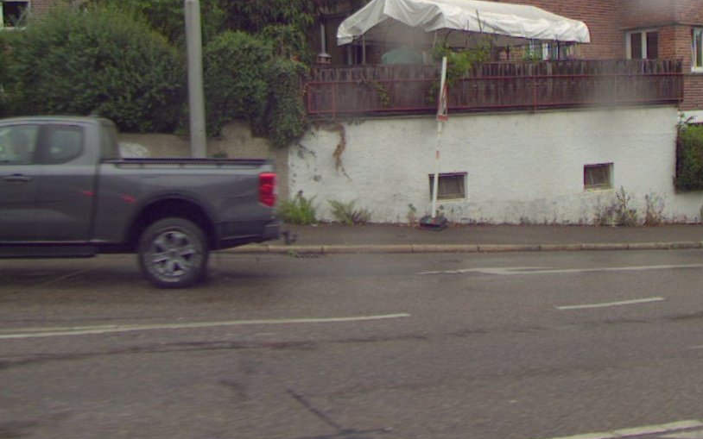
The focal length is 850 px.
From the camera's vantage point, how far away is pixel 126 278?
10.1 m

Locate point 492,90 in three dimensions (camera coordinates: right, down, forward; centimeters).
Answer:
(268, -237, 1602)

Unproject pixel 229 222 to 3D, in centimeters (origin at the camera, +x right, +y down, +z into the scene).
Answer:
(-140, 3, 972)

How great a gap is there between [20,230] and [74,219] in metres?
0.58

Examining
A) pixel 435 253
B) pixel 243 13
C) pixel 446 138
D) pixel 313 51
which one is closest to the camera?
pixel 435 253

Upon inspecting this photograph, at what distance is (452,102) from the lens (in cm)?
1581

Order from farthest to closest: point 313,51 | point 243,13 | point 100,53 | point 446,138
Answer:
point 313,51 > point 243,13 > point 446,138 > point 100,53

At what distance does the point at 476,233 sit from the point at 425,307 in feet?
5.74

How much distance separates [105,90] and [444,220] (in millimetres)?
6624

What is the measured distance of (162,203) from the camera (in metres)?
9.30

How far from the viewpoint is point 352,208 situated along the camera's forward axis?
51.8 ft

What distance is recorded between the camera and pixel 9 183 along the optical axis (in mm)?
9114

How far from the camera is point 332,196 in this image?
15686 millimetres

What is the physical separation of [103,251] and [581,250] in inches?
322

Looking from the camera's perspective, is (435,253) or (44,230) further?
(435,253)

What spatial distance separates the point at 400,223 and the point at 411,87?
8.04 ft

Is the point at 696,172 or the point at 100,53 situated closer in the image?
the point at 100,53

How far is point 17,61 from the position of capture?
48.6ft

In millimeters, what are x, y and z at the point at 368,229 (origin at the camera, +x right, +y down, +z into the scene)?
(298, 176, 15426)

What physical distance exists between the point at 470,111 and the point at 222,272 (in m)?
7.82

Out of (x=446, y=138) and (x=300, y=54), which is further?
(x=300, y=54)

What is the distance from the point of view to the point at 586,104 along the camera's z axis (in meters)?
16.9

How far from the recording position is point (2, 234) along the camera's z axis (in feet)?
30.0
